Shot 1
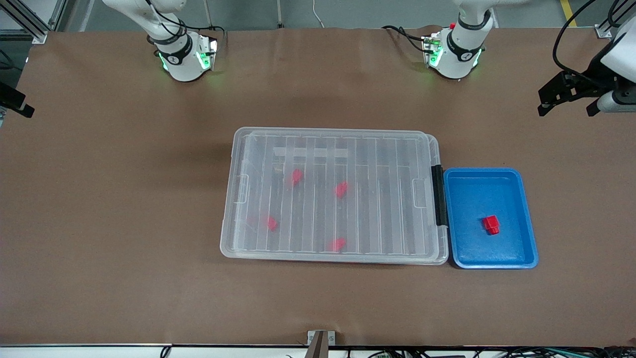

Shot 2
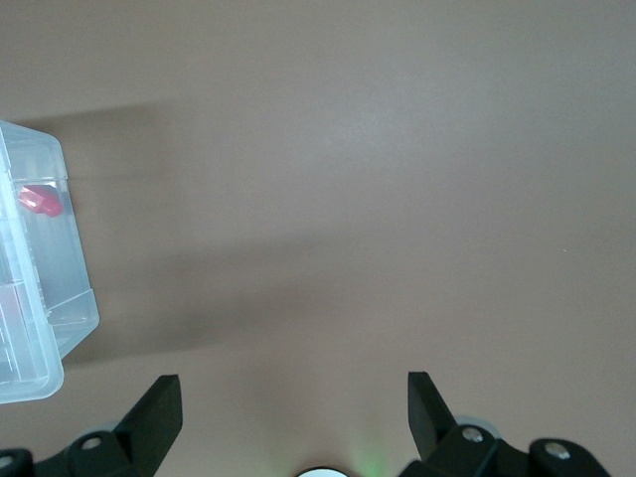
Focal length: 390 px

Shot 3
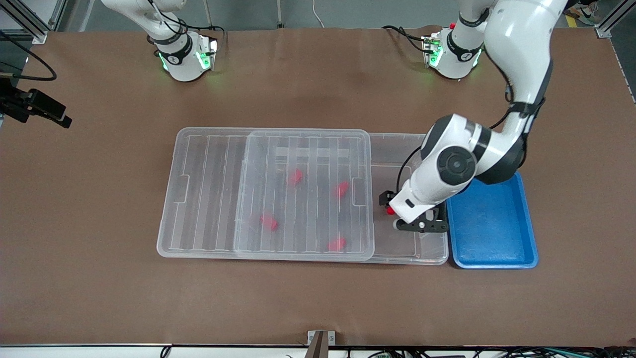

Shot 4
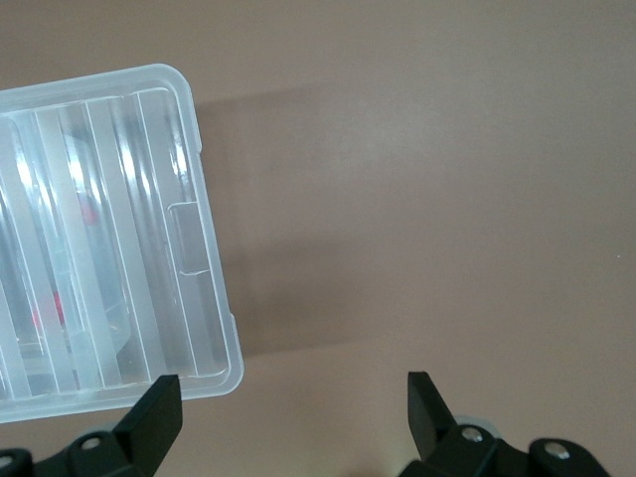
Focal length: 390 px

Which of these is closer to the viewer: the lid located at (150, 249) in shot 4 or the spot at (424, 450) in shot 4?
The spot at (424, 450) in shot 4
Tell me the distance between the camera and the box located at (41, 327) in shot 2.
Roughly 495 mm
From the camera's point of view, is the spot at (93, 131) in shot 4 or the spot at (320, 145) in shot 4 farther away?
The spot at (320, 145) in shot 4
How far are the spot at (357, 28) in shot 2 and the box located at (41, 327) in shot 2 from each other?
Roughly 618 mm
